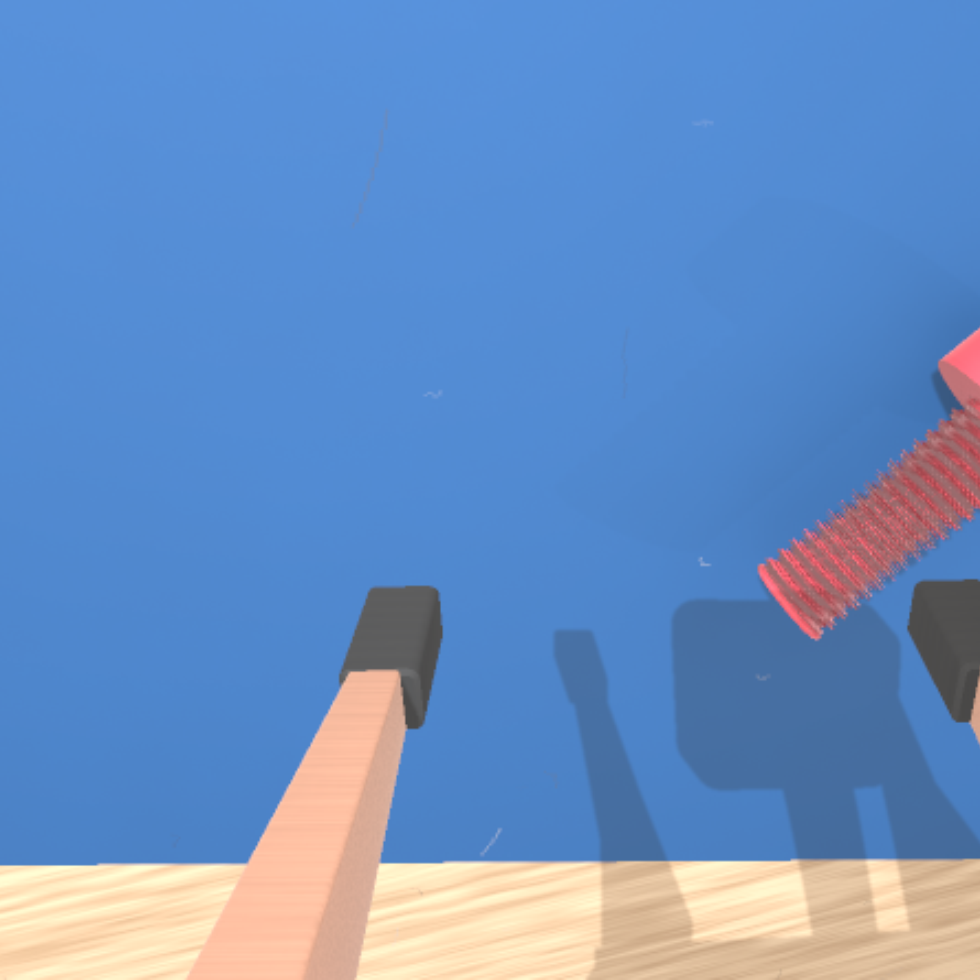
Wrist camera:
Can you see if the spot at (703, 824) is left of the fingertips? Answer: nope
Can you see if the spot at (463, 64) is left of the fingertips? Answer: yep
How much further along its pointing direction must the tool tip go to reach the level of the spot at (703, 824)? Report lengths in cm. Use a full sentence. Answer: Measured along the approach axis, the fingertips are short of the spot at (703, 824) by 9.3 cm.
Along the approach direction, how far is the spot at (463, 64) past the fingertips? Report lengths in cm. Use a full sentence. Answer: Looking down the gripper's axis, the fingertips are behind the spot at (463, 64) by 8.9 cm.
